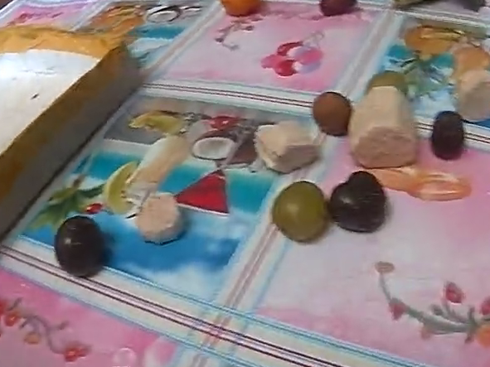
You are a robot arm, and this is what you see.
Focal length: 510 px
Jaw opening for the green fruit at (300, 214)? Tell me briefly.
Just about 1.0 inches.
